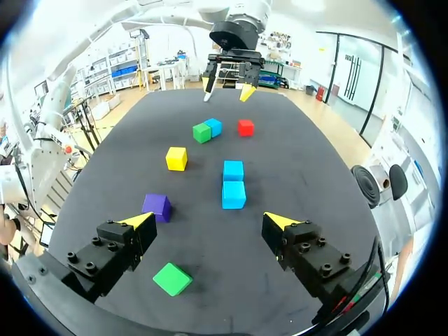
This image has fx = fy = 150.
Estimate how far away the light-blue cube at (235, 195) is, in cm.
20.2
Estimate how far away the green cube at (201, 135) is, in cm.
33.0
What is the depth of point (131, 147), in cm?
31.2
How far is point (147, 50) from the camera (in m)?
2.899
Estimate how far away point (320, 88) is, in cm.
318.5
